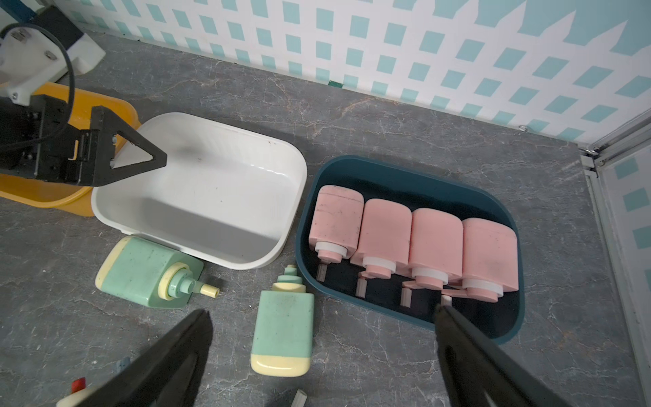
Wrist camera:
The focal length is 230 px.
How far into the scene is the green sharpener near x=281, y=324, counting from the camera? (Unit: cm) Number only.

21.0

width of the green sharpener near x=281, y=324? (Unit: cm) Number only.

5.3

